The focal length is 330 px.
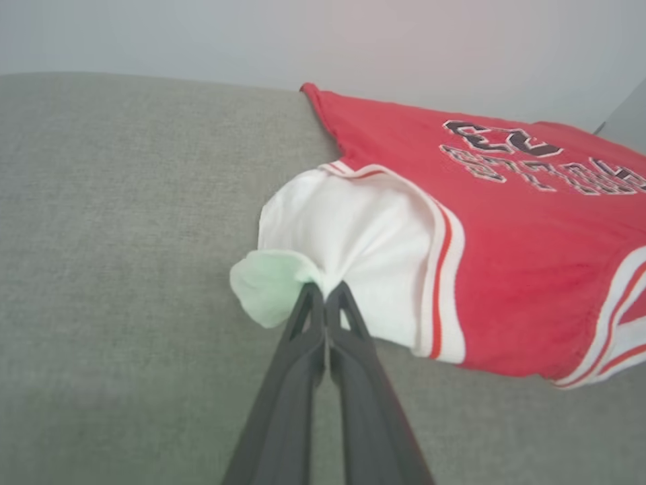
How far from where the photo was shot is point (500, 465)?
0.164 m

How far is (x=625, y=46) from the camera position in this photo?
404mm

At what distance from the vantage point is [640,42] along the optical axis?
1.301 feet

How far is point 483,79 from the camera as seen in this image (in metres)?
0.459

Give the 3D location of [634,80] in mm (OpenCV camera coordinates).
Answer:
(458, -238, 443)

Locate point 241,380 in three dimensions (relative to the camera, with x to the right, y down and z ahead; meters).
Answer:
(-0.036, 0.062, 0.150)

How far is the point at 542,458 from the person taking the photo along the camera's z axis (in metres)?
0.166

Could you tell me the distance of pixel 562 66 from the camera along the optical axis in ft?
1.428

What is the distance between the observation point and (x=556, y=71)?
44.0cm

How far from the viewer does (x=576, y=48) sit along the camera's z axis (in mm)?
412

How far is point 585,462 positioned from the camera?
0.171 meters

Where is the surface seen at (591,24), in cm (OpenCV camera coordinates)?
(34.4, -27.9, 38.6)
